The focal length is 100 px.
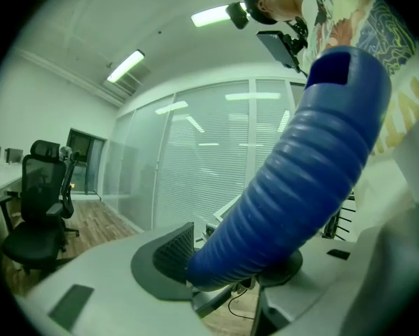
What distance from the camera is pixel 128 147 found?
1891 mm

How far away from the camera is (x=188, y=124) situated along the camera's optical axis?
4.500 ft

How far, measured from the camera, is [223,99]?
4.015 ft

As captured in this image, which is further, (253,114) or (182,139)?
(182,139)

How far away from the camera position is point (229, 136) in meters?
1.129

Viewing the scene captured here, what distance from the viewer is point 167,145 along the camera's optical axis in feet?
4.785

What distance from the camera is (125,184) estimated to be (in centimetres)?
177.1

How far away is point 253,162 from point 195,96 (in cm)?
129.7

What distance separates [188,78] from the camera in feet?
5.011

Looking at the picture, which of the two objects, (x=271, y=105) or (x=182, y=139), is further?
(x=182, y=139)

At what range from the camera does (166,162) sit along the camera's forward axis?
1.416m

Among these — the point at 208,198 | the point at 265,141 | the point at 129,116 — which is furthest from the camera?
the point at 129,116

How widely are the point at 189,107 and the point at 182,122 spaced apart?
10.29 inches

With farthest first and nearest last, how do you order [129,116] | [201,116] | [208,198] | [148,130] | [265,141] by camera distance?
[129,116] → [148,130] → [201,116] → [208,198] → [265,141]

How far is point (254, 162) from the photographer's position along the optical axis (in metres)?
0.977

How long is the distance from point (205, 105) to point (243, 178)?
3.562 feet

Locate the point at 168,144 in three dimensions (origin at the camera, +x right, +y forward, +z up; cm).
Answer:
(-58.6, 144.9, 33.6)

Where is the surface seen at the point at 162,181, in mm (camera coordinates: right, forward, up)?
(-644, 1394, -186)

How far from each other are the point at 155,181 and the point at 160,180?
0.097 meters

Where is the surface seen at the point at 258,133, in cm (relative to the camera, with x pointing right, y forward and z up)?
(50.4, 100.8, 36.6)

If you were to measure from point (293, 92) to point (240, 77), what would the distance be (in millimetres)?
733

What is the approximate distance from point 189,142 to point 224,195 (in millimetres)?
778
